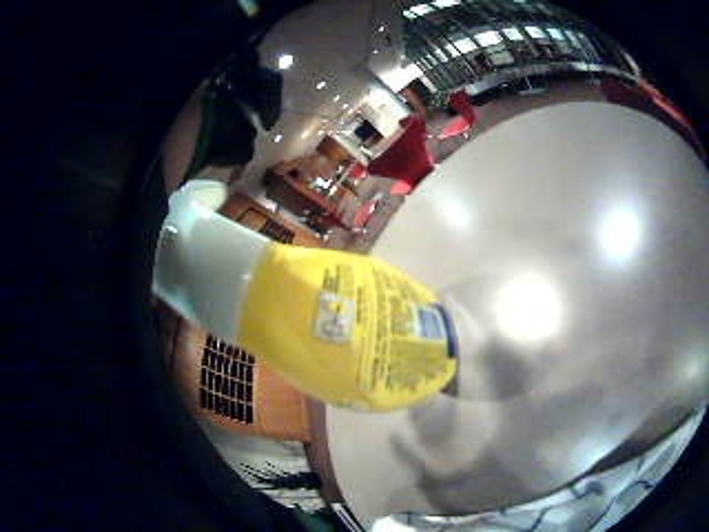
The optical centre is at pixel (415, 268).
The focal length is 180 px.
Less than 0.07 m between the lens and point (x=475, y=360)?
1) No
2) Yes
1
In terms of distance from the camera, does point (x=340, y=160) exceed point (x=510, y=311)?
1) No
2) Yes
2
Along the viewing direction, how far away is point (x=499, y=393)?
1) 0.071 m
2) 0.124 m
2
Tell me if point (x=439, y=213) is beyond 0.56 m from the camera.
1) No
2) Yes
1
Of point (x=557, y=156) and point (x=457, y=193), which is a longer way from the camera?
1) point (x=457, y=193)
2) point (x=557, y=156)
1
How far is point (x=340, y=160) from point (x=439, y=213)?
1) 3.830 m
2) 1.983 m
1
